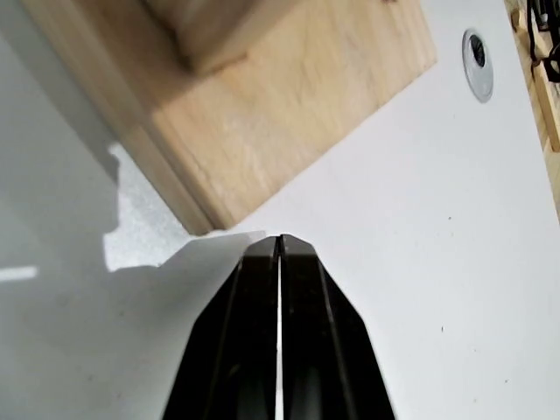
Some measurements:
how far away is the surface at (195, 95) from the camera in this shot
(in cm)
6.9 centimetres
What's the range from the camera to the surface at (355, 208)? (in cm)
12.8 centimetres
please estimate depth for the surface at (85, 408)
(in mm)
68 millimetres
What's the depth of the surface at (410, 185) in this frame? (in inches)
6.0 inches
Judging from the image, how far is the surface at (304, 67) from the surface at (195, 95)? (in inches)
1.7 inches
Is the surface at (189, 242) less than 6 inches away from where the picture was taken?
Yes
